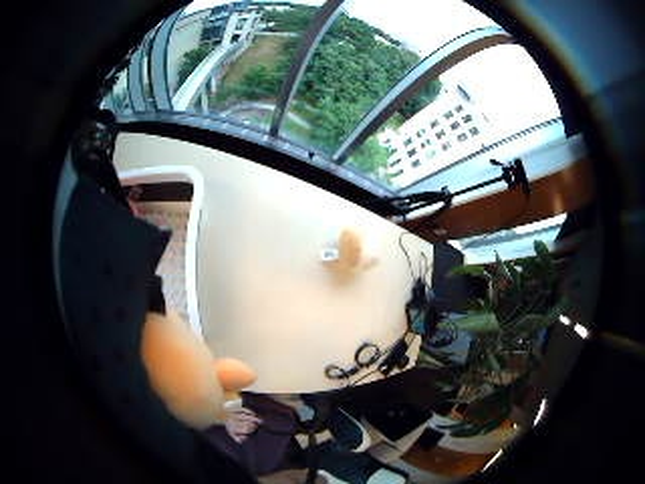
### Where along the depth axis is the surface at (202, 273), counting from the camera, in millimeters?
270 millimeters

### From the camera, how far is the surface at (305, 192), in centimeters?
41.8 centimeters

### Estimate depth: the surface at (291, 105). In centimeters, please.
76.1 centimeters

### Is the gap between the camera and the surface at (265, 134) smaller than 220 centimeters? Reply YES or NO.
YES

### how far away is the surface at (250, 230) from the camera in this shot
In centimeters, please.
34.0 centimeters

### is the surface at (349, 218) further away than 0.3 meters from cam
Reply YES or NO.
YES

